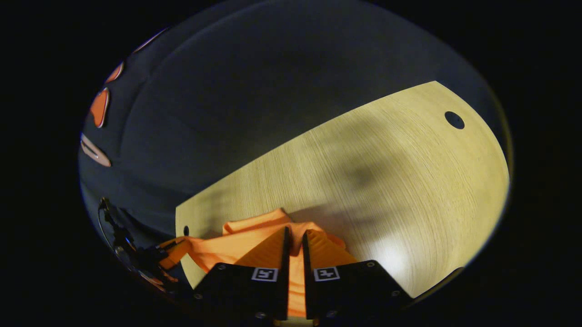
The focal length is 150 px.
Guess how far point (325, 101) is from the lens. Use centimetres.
24.2 centimetres
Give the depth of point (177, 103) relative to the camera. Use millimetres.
149 millimetres
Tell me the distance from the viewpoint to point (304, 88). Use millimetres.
206 millimetres
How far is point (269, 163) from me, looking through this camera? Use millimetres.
319 millimetres
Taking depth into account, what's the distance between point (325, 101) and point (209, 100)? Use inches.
7.9 inches
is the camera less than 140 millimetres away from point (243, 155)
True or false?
False
